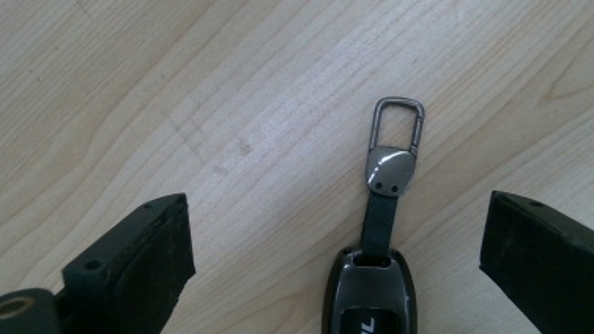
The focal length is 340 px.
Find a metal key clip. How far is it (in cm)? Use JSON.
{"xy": [393, 161], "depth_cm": 14.4}
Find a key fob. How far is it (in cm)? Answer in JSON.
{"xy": [369, 325], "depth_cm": 14.6}
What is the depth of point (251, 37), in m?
0.157
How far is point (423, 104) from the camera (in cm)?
15.0
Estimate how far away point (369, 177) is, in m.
0.147
